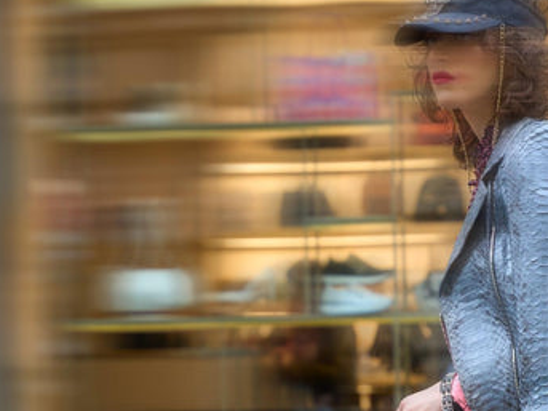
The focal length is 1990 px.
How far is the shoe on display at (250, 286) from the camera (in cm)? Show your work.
Edges: (209, 299), (283, 275)
True size ~ 34.1 cm
Apparent size = sqrt((283 - 209)**2 + (299 - 275)**2) = 78 px
Distance from the camera = focal length * true size / apparent size = 1990 * 34.1 / 78 = 870.0 cm
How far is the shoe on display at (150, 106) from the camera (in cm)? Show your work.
Edges: (116, 117), (193, 108)
True size ~ 33.4 cm
Apparent size = sqrt((193 - 116)**2 + (117 - 108)**2) = 78 px
Distance from the camera = focal length * true size / apparent size = 1990 * 33.4 / 78 = 852.1 cm
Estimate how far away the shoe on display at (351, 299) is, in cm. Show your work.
Edges: (319, 296), (392, 296)
True size ~ 31.2 cm
Apparent size = 392 - 319 = 73 px
Distance from the camera = focal length * true size / apparent size = 1990 * 31.2 / 73 = 850.5 cm
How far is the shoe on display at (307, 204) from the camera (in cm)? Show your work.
Edges: (279, 212), (335, 212)
True size ~ 24.3 cm
Apparent size = 335 - 279 = 56 px
Distance from the camera = focal length * true size / apparent size = 1990 * 24.3 / 56 = 863.5 cm
